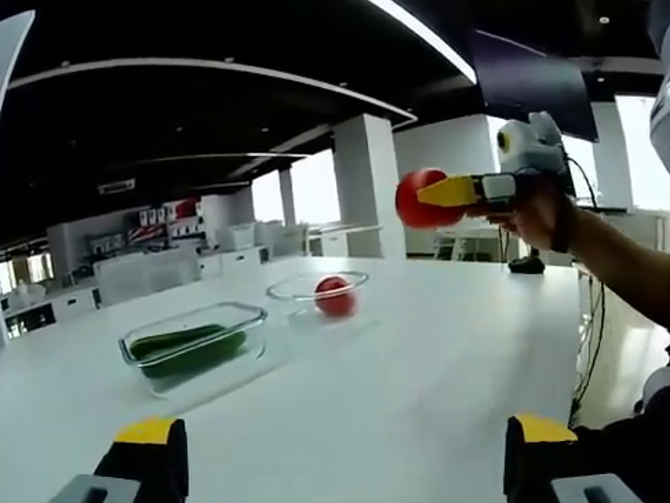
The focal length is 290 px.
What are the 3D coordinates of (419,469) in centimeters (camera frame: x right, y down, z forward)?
(5.7, 14.6, 15.0)

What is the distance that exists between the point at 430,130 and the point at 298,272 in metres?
4.717

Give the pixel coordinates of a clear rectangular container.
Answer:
(192, 346)

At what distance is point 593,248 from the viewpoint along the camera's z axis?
0.775 feet

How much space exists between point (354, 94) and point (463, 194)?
156.48 inches

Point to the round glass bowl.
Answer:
(306, 283)

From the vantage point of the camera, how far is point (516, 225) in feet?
1.024

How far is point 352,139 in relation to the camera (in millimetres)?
4426

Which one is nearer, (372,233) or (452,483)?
(452,483)

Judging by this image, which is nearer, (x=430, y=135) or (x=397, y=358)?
(x=397, y=358)

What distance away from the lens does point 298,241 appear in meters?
3.027

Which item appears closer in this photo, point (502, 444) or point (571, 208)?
point (502, 444)

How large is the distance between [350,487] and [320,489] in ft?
0.067

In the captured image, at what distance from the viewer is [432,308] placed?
1.537 feet

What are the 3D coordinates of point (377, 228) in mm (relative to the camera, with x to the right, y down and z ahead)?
(603, -341, 4168)

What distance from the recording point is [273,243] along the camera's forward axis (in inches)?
114.04

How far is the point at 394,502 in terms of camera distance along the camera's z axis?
0.125 metres

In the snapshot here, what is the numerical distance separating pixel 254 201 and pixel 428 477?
6.372 meters

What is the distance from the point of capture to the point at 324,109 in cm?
421.4
